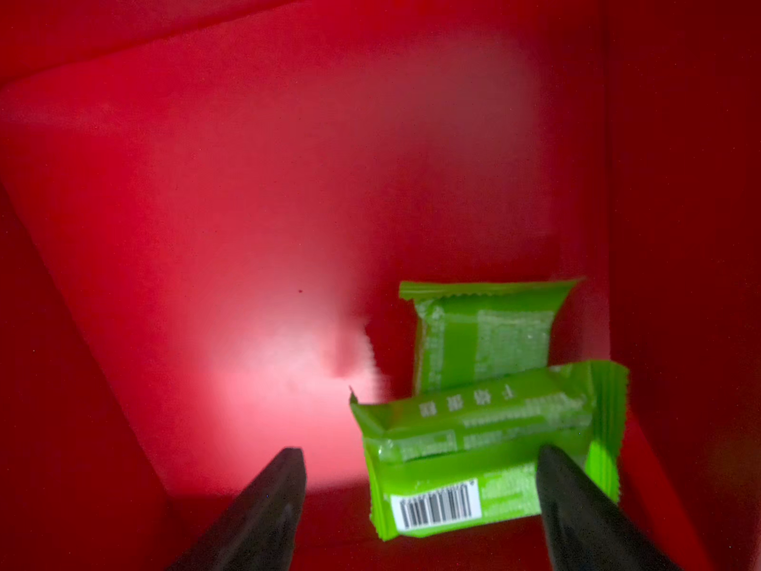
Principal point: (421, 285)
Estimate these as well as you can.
To reach the green packet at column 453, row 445, what x, y, z offset in millimetres should be added to the fingertip position? Axes are the camera's: x right, y down, z forward.
=> (9, -7, -4)
